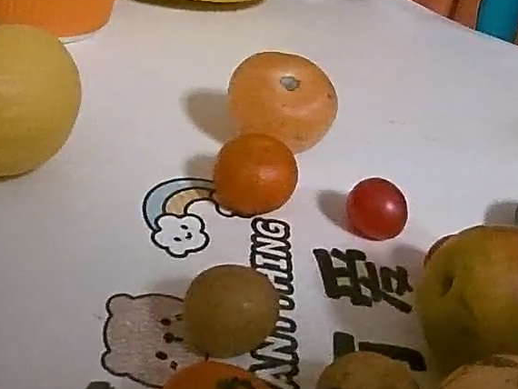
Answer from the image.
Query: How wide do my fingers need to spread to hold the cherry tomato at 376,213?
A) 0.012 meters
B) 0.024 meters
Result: B)
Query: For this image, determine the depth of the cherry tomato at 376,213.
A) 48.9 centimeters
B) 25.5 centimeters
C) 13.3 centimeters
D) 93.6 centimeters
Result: B)
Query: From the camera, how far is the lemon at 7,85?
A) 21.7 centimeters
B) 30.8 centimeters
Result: A)
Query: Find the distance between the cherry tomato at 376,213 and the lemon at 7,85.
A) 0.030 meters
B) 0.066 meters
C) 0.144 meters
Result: C)
